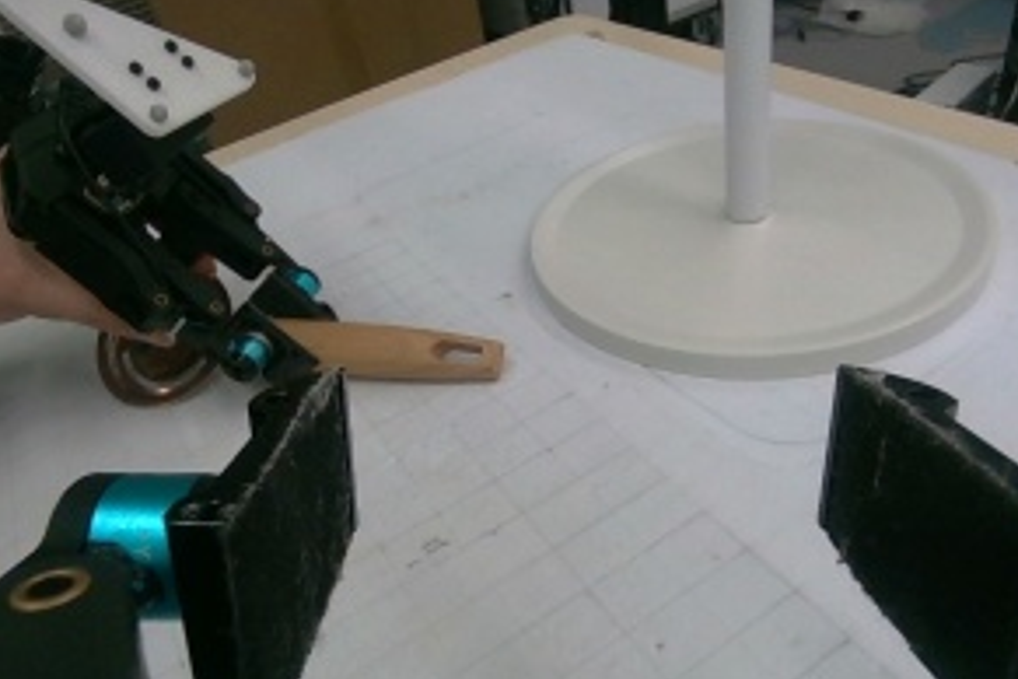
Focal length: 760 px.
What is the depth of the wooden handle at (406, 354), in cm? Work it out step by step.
Real size ≈ 8.9 cm
Edges: (303, 345), (502, 363)
Size in pixels = √((502 − 303)² + (363 − 345)²) = 200 px
Depth = focal length × real size / size in pixels = 760 × 8.9 / 200 = 33.8 cm
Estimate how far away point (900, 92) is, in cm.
185.4
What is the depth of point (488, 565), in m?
0.25
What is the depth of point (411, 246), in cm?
41.8
